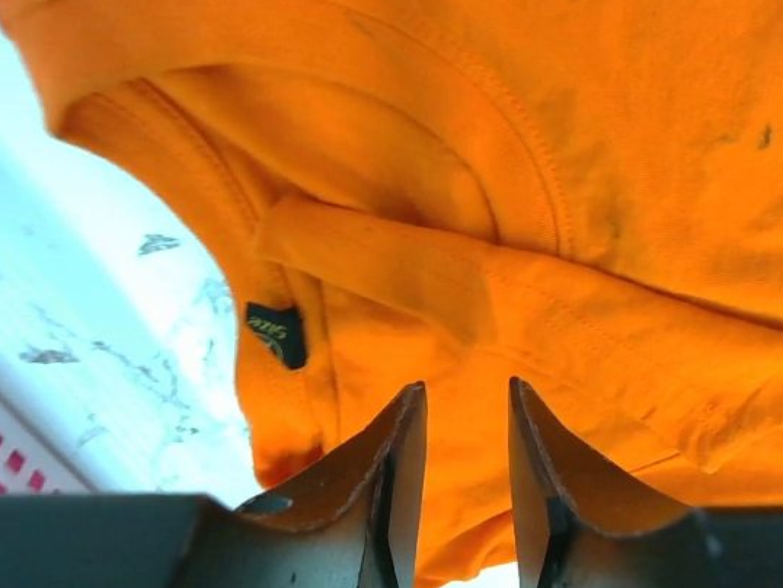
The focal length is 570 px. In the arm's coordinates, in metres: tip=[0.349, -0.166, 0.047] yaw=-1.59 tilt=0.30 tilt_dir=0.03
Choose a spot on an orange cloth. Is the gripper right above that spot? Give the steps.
Orange cloth: pixel (632, 189)
Spot straight below the gripper: (466, 350)
Gap right in the picture ≈ 0.043 m
Gap up in the picture ≈ 0.045 m
Picture right, in the arm's axes = (cos(yaw), sin(yaw)) = (cos(-1.59), sin(-1.59)) = (-0.019, -1.000)
Picture up, in the arm's axes = (-sin(yaw), cos(yaw)) = (1.000, -0.019)
Move = gap right × picture right + gap up × picture up = 0.043 × (-0.019, -1.000) + 0.045 × (1.000, -0.019) = (0.044, -0.044) m
Target = tip + move = (0.349, -0.166) + (0.044, -0.044) = (0.393, -0.210) m
Distance to move = √(0.044² + (-0.044)²) = 0.062 m
Lined up (within 0.02 m)? 0.062 ≥ 0.02, so no
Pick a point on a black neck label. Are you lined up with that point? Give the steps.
Black neck label: pixel (280, 328)
Spot straight below the gripper: (466, 350)
Gap right in the picture ≈ -0.050 m
Gap up in the picture ≈ 0.012 m
Picture right, in the arm's axes = (cos(yaw), sin(yaw)) = (cos(-1.59), sin(-1.59)) = (-0.019, -1.000)
Picture up, in the arm's axes = (-sin(yaw), cos(yaw)) = (1.000, -0.019)
Move = gap right × picture right + gap up × picture up = -0.050 × (-0.019, -1.000) + 0.012 × (1.000, -0.019) = (0.013, 0.050) m
Target = tip + move = (0.349, -0.166) + (0.013, 0.050) = (0.362, -0.116) m
Distance to move = √(0.013² + 0.050²) = 0.052 m
Lined up (within 0.02 m)? 0.052 ≥ 0.02, so no
